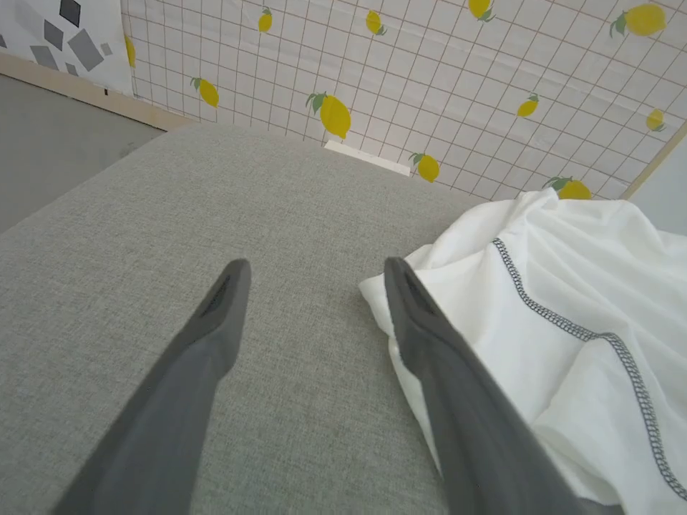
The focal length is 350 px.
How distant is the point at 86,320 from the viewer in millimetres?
171

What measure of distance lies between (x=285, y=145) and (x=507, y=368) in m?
0.292

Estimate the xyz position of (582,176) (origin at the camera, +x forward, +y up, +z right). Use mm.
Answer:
(826, 183, 531)

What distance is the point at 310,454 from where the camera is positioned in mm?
157

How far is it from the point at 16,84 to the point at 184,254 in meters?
1.306

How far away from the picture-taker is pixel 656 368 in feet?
0.805

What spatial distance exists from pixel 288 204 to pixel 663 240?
1.002 feet

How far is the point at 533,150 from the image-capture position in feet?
2.654

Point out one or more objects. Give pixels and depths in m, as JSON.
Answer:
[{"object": "garment", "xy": [620, 322], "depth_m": 0.246}, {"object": "lemon-patterned wall", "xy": [420, 71], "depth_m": 0.750}]

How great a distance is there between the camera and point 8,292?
6.76 inches

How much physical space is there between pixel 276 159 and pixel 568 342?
0.932 feet

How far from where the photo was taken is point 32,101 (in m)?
0.915

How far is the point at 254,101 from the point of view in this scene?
85.9 centimetres

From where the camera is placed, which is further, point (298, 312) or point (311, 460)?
point (298, 312)

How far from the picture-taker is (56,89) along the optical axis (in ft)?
3.086

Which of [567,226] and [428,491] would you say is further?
[567,226]

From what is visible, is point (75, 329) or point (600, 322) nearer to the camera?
point (75, 329)

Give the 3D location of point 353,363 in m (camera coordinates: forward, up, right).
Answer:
(0.197, -0.058, 0.005)
